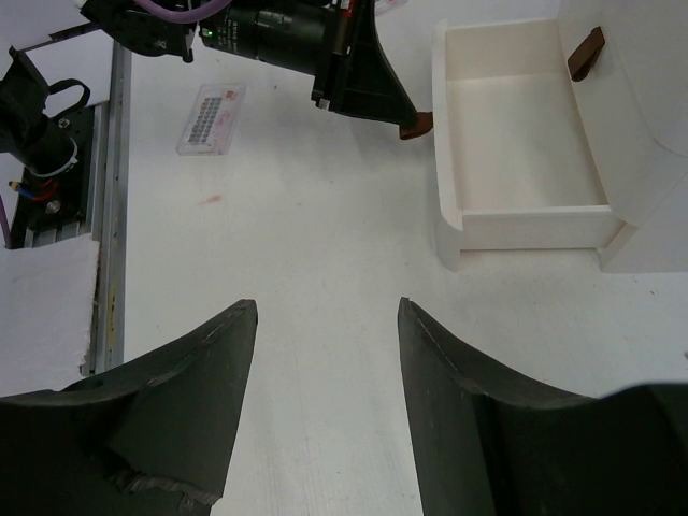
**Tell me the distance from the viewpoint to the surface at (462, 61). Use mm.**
478 millimeters

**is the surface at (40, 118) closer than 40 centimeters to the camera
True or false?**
false

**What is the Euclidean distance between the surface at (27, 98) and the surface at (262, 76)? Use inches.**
10.8 inches

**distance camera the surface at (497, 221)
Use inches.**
13.7 inches

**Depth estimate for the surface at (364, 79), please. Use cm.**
35.7 centimeters

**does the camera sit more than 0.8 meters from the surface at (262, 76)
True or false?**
false

